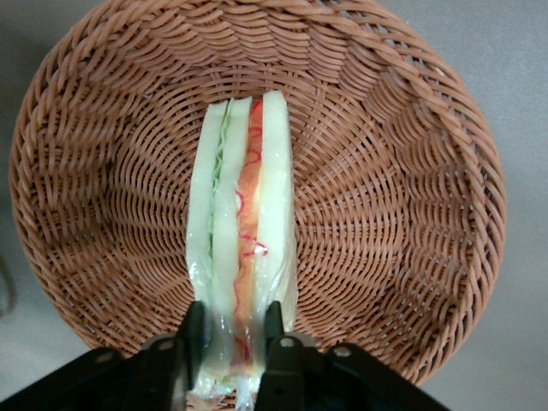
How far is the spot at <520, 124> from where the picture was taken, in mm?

205 mm.

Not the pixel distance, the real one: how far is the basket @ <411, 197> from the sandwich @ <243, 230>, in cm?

12.3 cm.

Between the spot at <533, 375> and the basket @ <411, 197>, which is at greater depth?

The spot at <533, 375>.

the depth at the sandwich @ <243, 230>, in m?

0.150 m.

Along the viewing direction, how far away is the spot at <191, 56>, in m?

0.193 m.

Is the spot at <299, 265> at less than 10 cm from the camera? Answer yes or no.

No.

